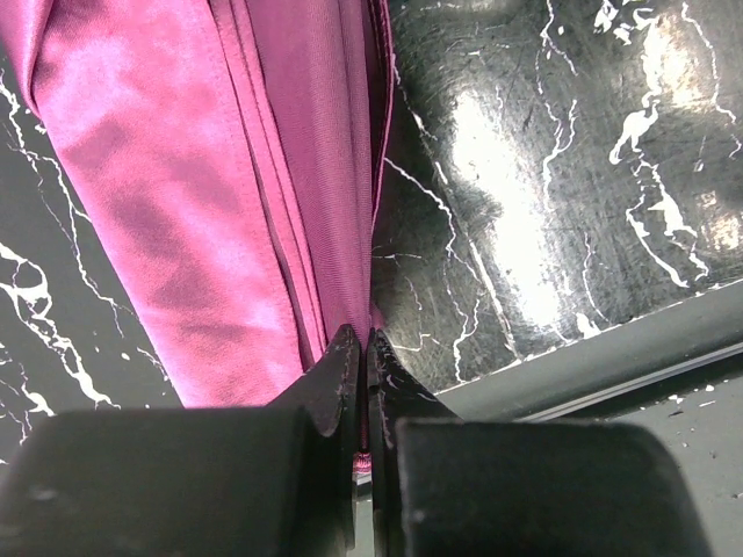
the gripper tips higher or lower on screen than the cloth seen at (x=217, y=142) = lower
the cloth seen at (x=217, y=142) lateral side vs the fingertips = left
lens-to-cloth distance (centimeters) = 18
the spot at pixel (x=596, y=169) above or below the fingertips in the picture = above
